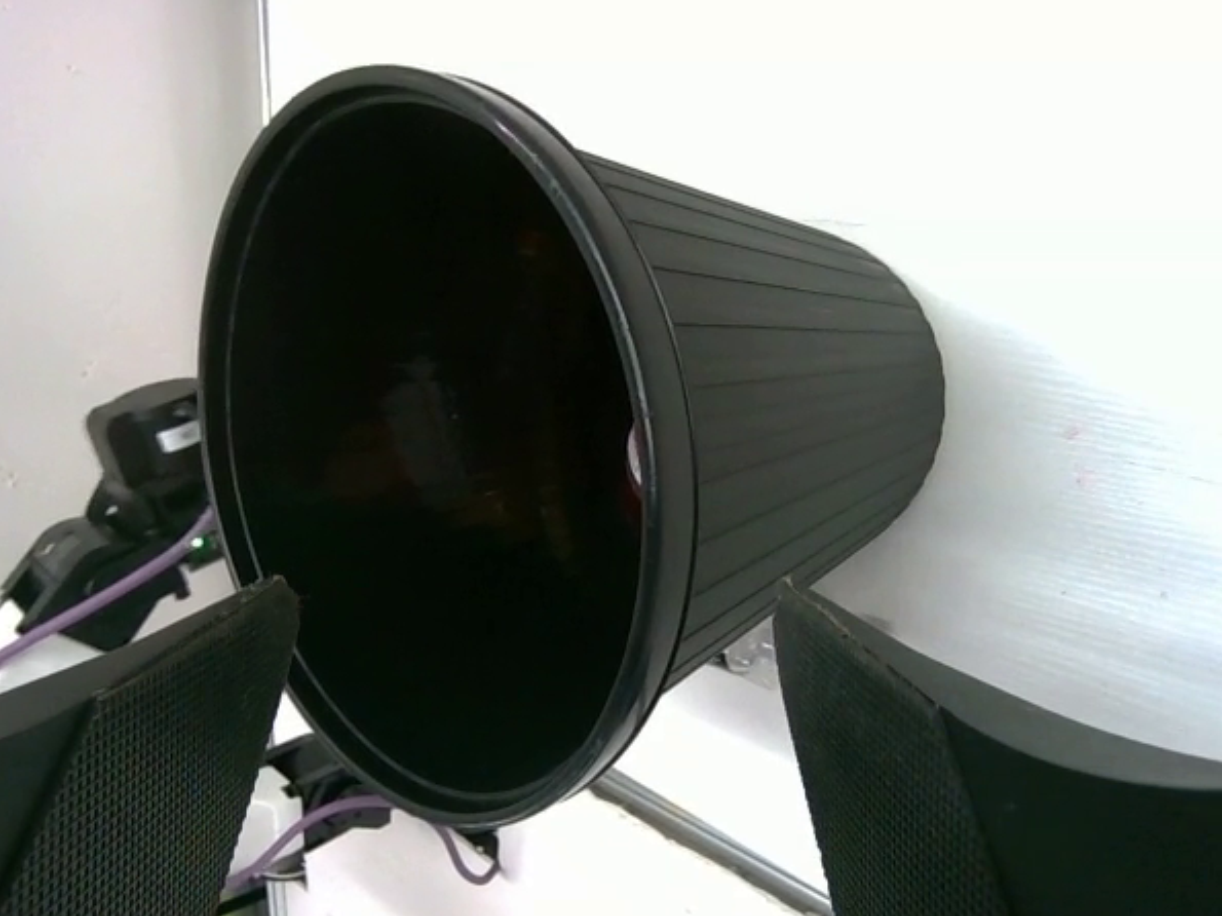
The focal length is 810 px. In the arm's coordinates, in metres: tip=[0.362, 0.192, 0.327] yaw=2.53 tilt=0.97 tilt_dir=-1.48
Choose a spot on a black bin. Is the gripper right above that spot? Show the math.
Black bin: at (541, 397)
Going straight down, the gripper lands at: (1015, 443)
Error right in the image ≈ -0.196 m
Error up in the image ≈ 0.014 m
Image right, in the arm's axes = (cos(yaw), sin(yaw)) = (cos(2.53), sin(2.53)) = (-0.819, 0.574)
Image up, in the arm's axes = (-sin(yaw), cos(yaw)) = (-0.574, -0.819)
Move = error right × image right + error up × image up = -0.196 × (-0.819, 0.574) + 0.014 × (-0.574, -0.819) = (0.152, -0.124) m
Target = tip + move = (0.362, 0.192) + (0.152, -0.124) = (0.514, 0.068) m
Distance to move = √(0.152² + (-0.124)²) = 0.196 m
Lined up (within 0.02 m)? 0.196 ≥ 0.02, so no
